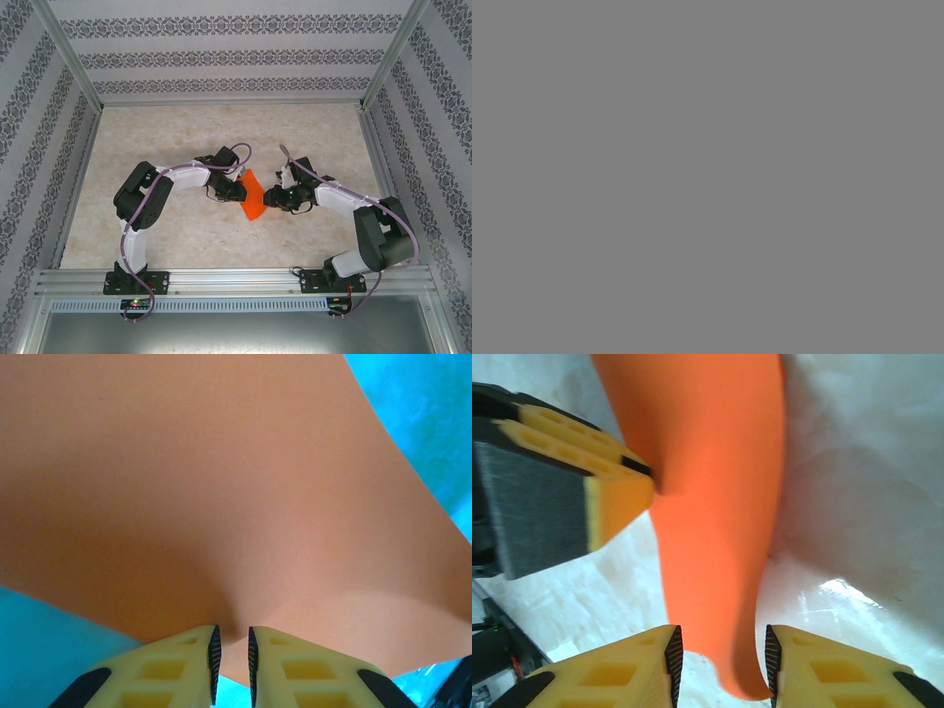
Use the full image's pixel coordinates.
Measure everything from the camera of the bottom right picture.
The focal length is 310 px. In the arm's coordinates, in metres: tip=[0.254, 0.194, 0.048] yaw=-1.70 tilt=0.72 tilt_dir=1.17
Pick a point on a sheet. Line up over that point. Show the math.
Sheet: at (714, 489)
Going straight down, the gripper lands at: (789, 591)
Gap right in the image ≈ -0.034 m
Gap up in the image ≈ 0.038 m
Image right, in the arm's axes = (cos(yaw), sin(yaw)) = (cos(-1.70), sin(-1.70)) = (-0.129, -0.992)
Image up, in the arm's axes = (-sin(yaw), cos(yaw)) = (0.992, -0.129)
Move = gap right × image right + gap up × image up = -0.034 × (-0.129, -0.992) + 0.038 × (0.992, -0.129) = (0.042, 0.029) m
Goal = tip + move = (0.254, 0.194) + (0.042, 0.029) = (0.296, 0.223) m
Length of the move = √(0.042² + 0.029²) = 0.051 m
Lined up already (within 0.02 m)? 0.051 ≥ 0.02, so no
